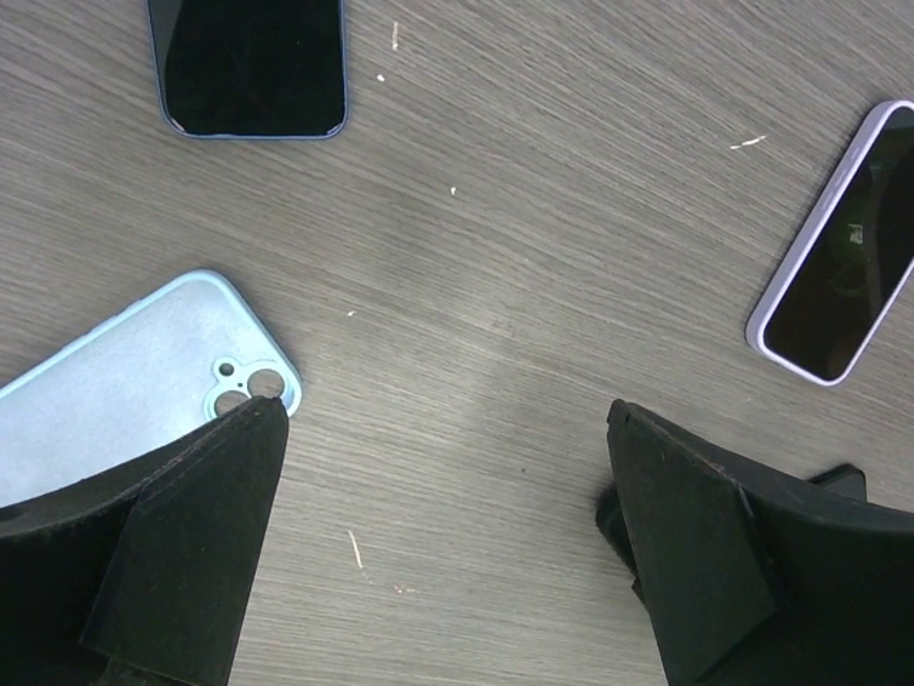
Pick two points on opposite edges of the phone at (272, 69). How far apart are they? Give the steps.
Physical size ≈ 7.0 cm
Endpoints: (156, 69), (344, 69)
Size in the image = 344 - 156 = 188 px
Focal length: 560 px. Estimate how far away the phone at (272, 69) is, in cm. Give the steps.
Distance from the camera = focal length * physical size / size in the image = 560 * 7.0 / 188 = 20.9 cm
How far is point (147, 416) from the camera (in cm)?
24.1
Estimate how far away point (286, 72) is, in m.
0.219
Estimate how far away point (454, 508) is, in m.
0.299
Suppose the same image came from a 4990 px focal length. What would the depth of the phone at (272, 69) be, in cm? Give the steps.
Distance from the camera = focal length * physical size / size in the image = 4990 * 7.0 / 188 = 185.8 cm
